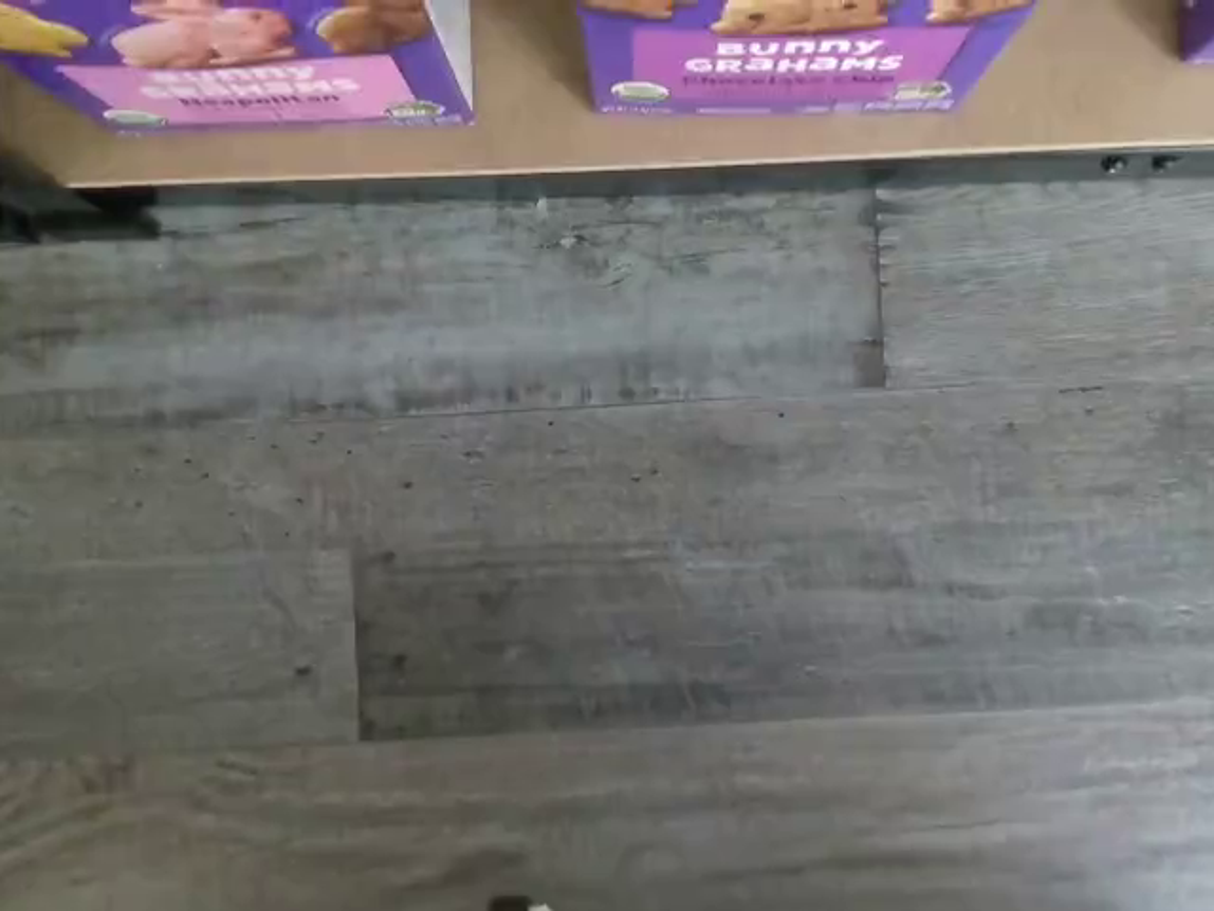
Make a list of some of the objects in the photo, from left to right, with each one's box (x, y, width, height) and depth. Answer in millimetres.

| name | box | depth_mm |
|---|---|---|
| purple cracker box | [0, 0, 472, 131] | 359 |
| brown wooden shelf | [0, 0, 1214, 188] | 438 |
| purple cracker box | [580, 0, 456, 116] | 382 |

